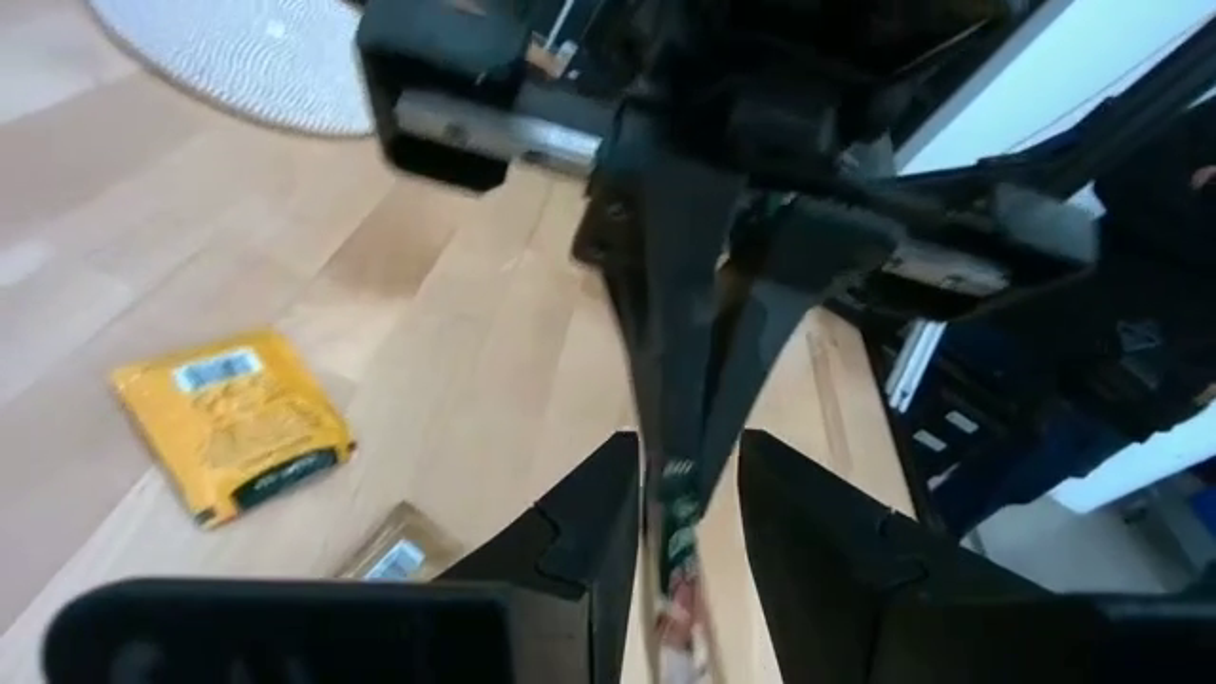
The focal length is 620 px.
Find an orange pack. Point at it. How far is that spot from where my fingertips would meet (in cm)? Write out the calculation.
Where the fingertips would meet: at (670, 455), depth ≈ 11.0 cm
Orange pack: at (242, 426), depth ≈ 24.4 cm
Ahead = object depth − fingertip depth = 24.4 − 11.0 = 13.4 cm
Right of the fingertips ≈ -15.8 cm
Down from the fingertips ≈ 1.2 cm
Total distance = √(ahead² + right² + down²) = √(13.4² + (-15.8)² + 1.2²) = 20.8 cm
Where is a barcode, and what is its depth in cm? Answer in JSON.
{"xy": [234, 363], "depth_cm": 25.9}
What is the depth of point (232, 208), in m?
0.315
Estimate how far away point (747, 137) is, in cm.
14.4
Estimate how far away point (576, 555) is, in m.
0.063
